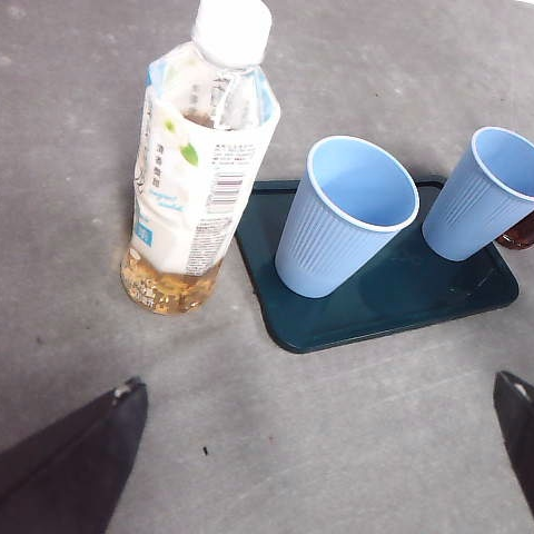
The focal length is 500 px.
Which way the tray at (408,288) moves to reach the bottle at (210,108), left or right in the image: left.
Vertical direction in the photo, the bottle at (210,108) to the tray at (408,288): down.
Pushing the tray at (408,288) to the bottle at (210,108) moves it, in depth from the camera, closer
